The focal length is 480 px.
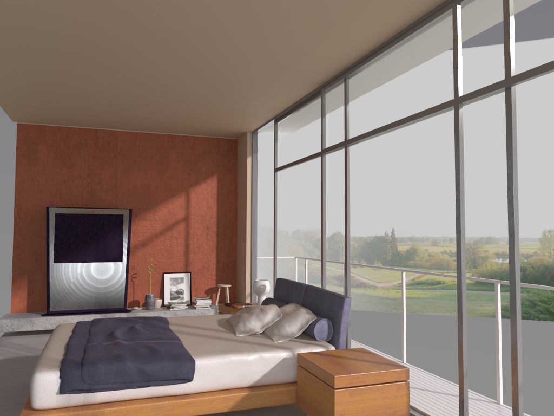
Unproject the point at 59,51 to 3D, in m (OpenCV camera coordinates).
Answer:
(-2.03, -1.46, 4.49)

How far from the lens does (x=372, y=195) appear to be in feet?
79.0

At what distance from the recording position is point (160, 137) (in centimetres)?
807

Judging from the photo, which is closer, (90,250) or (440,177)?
(90,250)

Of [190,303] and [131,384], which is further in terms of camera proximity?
[190,303]

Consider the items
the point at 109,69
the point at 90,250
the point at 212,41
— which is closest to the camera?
the point at 212,41

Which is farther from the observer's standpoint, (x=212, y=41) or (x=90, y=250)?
(x=90, y=250)

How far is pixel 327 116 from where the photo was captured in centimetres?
2507

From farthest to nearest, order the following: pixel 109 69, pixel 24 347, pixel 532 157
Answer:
pixel 532 157 → pixel 24 347 → pixel 109 69

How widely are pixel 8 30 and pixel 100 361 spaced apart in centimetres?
284

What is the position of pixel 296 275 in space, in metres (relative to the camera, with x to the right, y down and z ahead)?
(0.33, 1.15, 8.15)

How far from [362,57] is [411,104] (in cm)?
2026

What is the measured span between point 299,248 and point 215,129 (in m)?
17.8

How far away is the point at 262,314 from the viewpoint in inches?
173

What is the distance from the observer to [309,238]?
2505 centimetres

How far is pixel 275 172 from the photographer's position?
7047 millimetres

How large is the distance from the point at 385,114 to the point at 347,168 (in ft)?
66.1

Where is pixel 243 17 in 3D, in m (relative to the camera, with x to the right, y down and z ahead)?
(-0.27, -1.49, 3.76)

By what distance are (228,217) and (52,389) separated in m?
5.39

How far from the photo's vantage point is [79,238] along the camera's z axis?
717cm

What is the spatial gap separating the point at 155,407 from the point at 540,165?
22522mm

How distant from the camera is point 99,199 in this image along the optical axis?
768 centimetres

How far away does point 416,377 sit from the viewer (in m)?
4.68
